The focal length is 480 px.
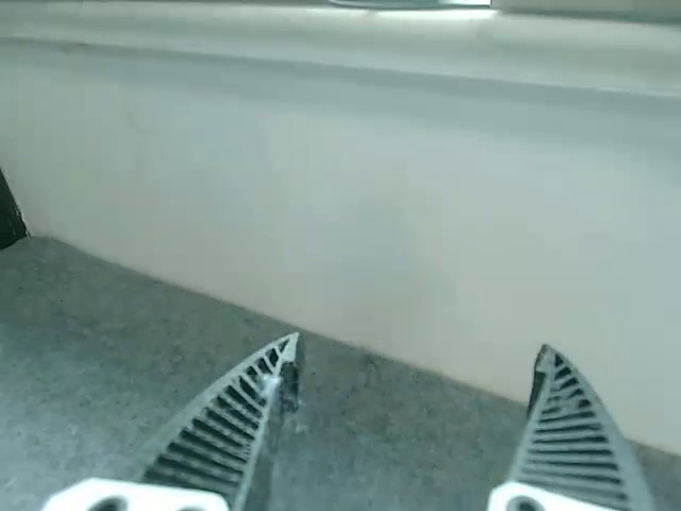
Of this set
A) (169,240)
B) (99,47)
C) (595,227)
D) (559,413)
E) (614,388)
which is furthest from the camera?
(169,240)

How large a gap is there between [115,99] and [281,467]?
0.316m

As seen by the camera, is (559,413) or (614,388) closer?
(559,413)

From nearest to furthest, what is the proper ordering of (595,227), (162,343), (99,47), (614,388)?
(595,227) → (614,388) → (99,47) → (162,343)

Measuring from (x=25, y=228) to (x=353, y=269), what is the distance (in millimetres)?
442

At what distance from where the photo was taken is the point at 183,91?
14.09 inches

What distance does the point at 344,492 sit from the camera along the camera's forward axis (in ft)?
1.008

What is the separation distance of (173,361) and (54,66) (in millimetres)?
270

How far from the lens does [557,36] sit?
0.214 metres

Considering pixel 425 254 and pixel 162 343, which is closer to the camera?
pixel 425 254

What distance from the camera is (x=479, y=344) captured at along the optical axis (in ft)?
1.172

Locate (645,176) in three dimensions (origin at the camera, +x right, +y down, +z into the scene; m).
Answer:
(0.151, -0.041, 0.249)

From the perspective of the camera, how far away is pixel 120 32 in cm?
32.7

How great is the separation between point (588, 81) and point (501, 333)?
18.1 centimetres

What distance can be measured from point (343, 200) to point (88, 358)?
0.261 m

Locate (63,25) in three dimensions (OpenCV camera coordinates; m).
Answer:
(-0.210, -0.167, 0.346)

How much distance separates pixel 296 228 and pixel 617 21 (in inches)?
9.80

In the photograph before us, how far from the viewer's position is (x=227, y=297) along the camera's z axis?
467 millimetres

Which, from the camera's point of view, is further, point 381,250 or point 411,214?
point 381,250

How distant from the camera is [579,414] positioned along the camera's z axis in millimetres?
92

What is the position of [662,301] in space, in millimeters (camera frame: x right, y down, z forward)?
(179, 26, 279)

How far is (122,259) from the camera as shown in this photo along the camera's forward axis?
0.518 m

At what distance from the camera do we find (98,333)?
1.427ft
